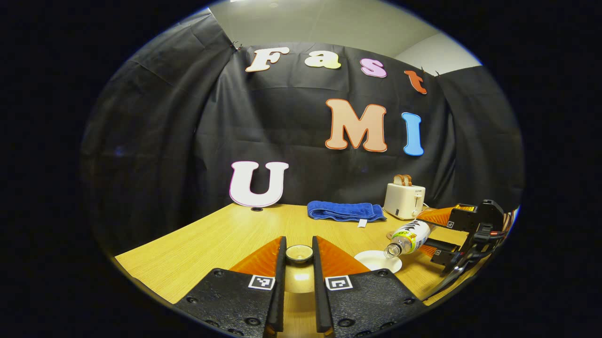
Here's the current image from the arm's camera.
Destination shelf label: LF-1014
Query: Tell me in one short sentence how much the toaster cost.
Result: The photo doesn't show what the toaster cost, so I can't tell.
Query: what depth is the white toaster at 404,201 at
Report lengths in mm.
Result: Close to 554 mm.
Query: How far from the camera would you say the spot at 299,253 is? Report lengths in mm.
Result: I'd say 126 mm.
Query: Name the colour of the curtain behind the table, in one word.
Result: Black
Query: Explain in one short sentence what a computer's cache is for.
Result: A cache keeps frequently used data close at hand so it can be accessed faster.
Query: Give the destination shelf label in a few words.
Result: Shelf label LF-1014
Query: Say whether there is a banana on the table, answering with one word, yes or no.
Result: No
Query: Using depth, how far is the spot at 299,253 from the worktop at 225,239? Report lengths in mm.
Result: They're about 297 mm apart.
